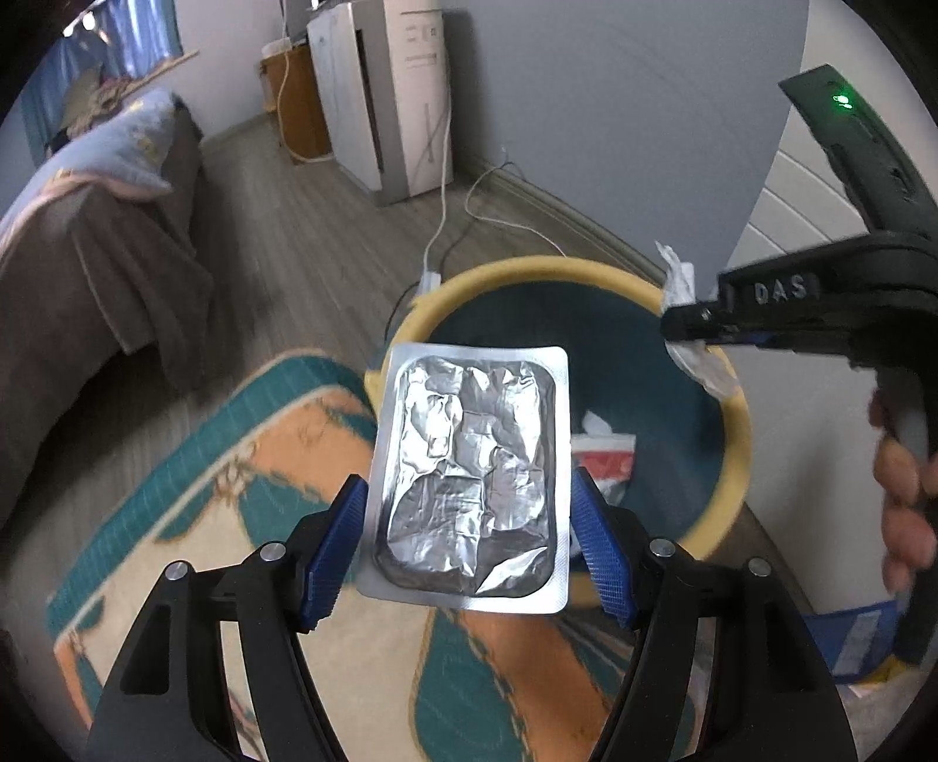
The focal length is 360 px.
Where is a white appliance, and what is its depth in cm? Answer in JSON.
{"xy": [382, 94], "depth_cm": 59.0}
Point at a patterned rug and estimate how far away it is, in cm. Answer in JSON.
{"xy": [418, 683], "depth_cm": 15.0}
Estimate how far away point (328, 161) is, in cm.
108.6
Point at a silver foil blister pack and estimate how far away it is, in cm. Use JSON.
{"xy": [467, 517], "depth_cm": 10.6}
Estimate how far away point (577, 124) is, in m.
0.517
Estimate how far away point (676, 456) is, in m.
0.284
